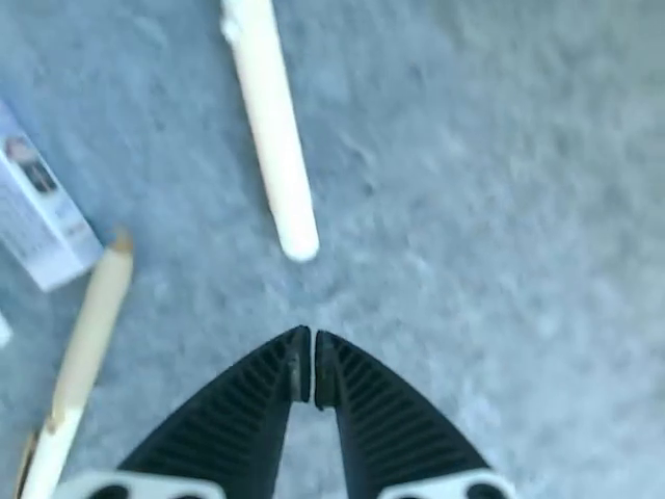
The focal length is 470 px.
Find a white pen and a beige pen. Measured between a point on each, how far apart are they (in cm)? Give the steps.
White pen: at (272, 134), depth ≈ 12.7 cm
Beige pen: at (89, 334), depth ≈ 15.0 cm
Gap in the image plane ≈ 8.5 cm
Depth gap = 15.0 - 12.7 = 2.3 cm
Straight-line distance = √(gap in the image plane² + depth gap²) = √(8.5² + 2.3²) = 8.8 cm
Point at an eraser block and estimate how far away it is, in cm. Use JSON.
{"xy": [37, 224], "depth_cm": 13.0}
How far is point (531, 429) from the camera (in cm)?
17.1
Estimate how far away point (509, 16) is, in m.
0.126
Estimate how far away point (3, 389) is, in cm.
16.9
